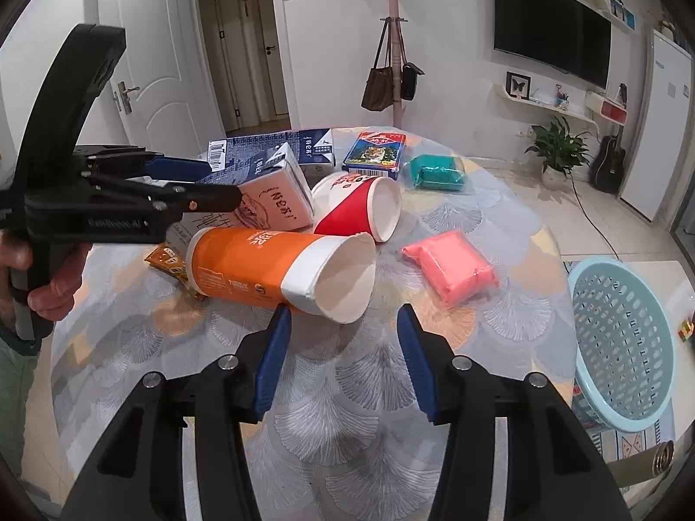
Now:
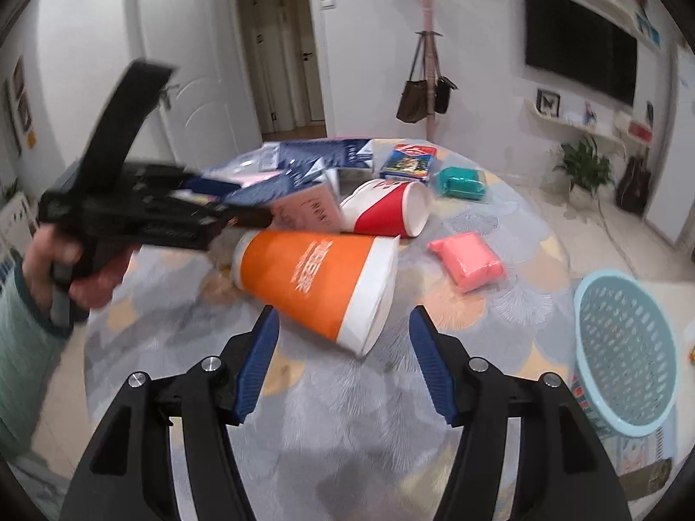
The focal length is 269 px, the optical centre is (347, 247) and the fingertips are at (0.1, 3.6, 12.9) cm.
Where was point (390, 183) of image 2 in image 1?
[352, 180]
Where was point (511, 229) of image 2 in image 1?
[497, 224]
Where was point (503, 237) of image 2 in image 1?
[489, 234]
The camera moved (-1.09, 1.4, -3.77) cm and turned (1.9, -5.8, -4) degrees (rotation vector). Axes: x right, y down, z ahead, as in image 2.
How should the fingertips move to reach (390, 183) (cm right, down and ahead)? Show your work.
Same point in image 1: (352, 180)
Lens distortion: small
Corrected for the turn = (352, 180) rotated by (-1.9, 5.8, 4) degrees = (384, 190)
Shift in y = 190 − 183 = 7 px, too small to triangulate
Estimated depth ≈ 25.2 cm
Right of the camera ≈ 4.2 cm
Down from the camera ≈ -6.1 cm
From the fingertips = (right, down, depth) − fingertips = (4.2, -6.1, 25.2) − (0.1, 3.6, 12.9) = (4.1, -9.7, 12.3) cm
Between the fingers? no
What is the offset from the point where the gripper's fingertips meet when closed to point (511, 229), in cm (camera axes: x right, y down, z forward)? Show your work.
Same point in image 1: (497, 224)
Lens distortion: too large to triangulate
Estimated depth ≈ 23.6 cm
Right of the camera ≈ 16.7 cm
Down from the camera ≈ -1.8 cm
From the fingertips = (right, down, depth) − fingertips = (16.7, -1.8, 23.6) − (0.1, 3.6, 12.9) = (16.6, -5.4, 10.7) cm
Between the fingers? no
